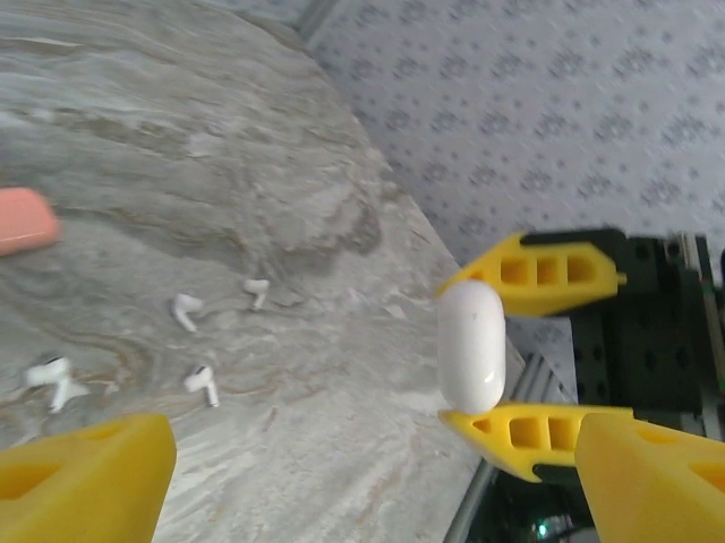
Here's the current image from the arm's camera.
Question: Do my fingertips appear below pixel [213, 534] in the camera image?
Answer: no

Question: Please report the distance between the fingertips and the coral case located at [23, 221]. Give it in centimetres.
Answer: approx. 30.5 centimeters

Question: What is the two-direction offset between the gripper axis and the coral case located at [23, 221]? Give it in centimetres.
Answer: left: 22.7 centimeters, down: 2.6 centimeters

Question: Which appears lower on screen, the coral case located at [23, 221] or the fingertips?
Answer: the fingertips

